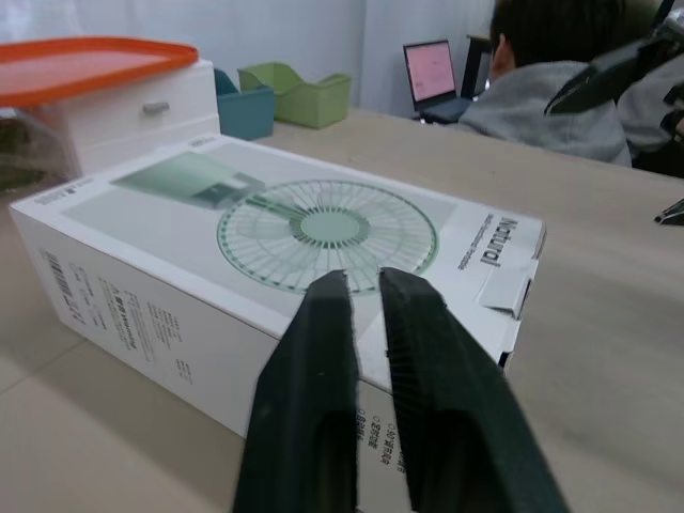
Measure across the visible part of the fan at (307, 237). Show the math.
Physical size ≈ 10.8 cm
Edge pixels: (218, 237), (436, 237)
Size in the image = 436 - 218 = 218 px
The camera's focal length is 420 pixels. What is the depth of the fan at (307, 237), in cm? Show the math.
Distance = focal length · physical size / size in the image = 420 · 10.8 / 218 = 20.8 cm
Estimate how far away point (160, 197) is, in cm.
23.4
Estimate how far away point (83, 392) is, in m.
0.22
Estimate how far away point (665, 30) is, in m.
0.20
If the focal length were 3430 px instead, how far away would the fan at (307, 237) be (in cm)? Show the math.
Distance = focal length · physical size / size in the image = 3430 · 10.8 / 218 = 169.9 cm
